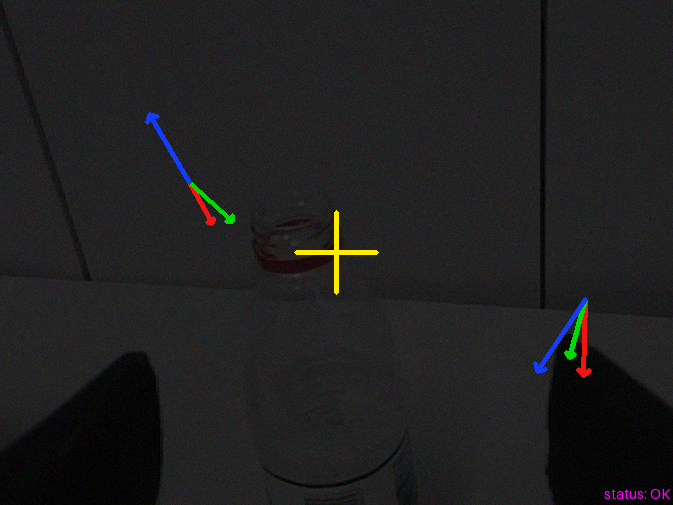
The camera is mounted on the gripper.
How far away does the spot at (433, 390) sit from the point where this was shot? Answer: ~499 millimeters
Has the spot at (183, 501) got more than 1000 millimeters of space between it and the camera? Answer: no
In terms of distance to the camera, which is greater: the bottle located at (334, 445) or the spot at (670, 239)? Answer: the spot at (670, 239)
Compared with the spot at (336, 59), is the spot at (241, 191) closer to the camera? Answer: no
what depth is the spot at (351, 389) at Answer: ~284 millimeters
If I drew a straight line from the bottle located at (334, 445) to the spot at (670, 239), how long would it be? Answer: ~338 millimeters
